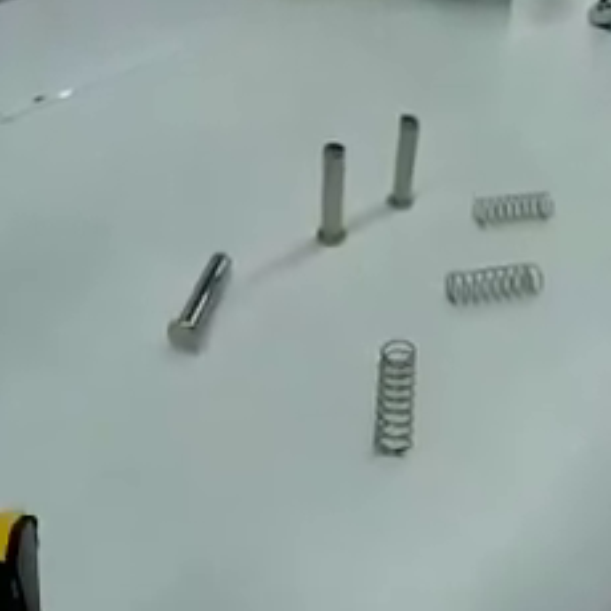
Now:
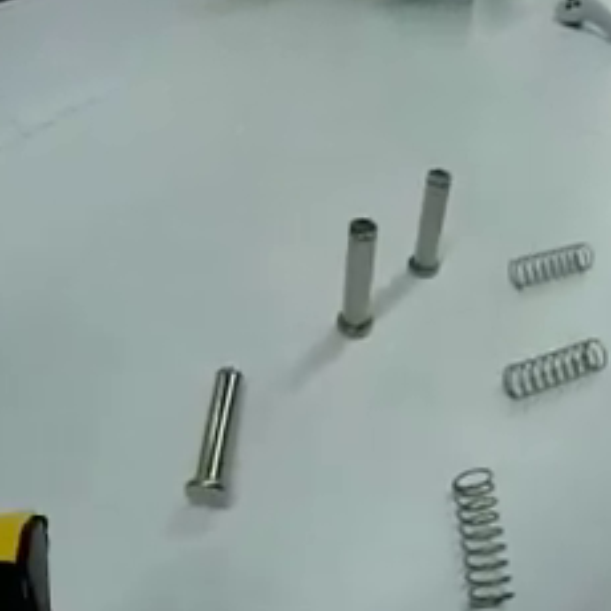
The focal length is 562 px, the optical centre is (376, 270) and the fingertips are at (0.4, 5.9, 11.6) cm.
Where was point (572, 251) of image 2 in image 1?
[534, 198]
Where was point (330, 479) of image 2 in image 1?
[285, 341]
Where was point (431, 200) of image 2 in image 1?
[404, 142]
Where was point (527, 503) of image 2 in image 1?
[443, 383]
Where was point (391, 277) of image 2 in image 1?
[368, 204]
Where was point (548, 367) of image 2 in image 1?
[485, 280]
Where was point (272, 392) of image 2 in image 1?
[254, 277]
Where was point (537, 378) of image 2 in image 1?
[474, 287]
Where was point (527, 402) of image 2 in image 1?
[465, 307]
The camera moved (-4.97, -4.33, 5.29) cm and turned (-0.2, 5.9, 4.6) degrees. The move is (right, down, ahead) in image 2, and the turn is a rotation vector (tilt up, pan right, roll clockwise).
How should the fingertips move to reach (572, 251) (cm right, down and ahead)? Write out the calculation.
Same point in image 1: (534, 198)
Lens distortion: small
With the camera's turn undone = (534, 198) rotated by (0.2, -5.9, -4.6) degrees = (467, 188)
Shift in x = 467 - 572 = -105 px
Pixels from centre = 467 - 376 = 91 px
Depth = (focal length * move right - pixels from centre * move ahead) / shift = (562 * (-4.97) - 91 * 5.29) / (-105) = (-2793.14 - 481.39) / (-105) = -3274.53 / (-105) = 31.2 cm
Right of the camera ~ 11.3 cm
Down from the camera ~ -1.1 cm
Offset = (right, down, depth) - fingertips = (11.3, -1.1, 31.2) - (0.4, 5.9, 11.6) = (10.9, -7.0, 19.6) cm
Is that point where the fingertips would close? no
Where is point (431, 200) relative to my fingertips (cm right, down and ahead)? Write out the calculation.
Same point in image 1: (404, 142)
Lens distortion: small
With the camera's turn undone = (404, 142) rotated by (0.2, -5.9, -4.6) degrees = (336, 140)
Shift in x = 336 - 431 = -95 px
Pixels from centre = 336 - 376 = -40 px
Depth = (focal length * move right - pixels from centre * move ahead) / shift = (562 * (-4.97) - (-40) * 5.29) / (-95) = (-2793.14 - (-211.6)) / (-95) = -2581.54 / (-95) = 27.2 cm
Right of the camera = (x - centre x) * depth / focal length = (431 - 376) * 27.2 / 562 = 2.7 cm
Down from the camera = (y - centre y) * depth / focal length = (200 - 270) * 27.2 / 562 = -3.4 cm
Offset = (right, down, depth) - fingertips = (2.7, -3.4, 27.2) - (0.4, 5.9, 11.6) = (2.3, -9.3, 15.6) cm
Is that point where the fingertips would close? no
